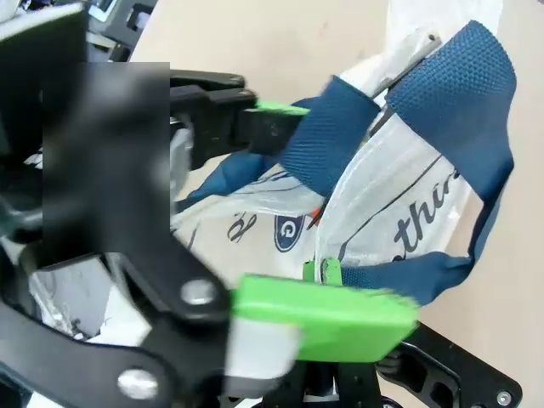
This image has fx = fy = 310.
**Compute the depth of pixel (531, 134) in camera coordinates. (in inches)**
10.3

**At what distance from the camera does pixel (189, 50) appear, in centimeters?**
41.7

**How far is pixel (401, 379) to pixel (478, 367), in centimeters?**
2.9

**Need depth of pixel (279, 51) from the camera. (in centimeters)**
36.7

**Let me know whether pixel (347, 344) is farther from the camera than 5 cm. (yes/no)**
Yes.

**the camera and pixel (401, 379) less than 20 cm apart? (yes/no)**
Yes.

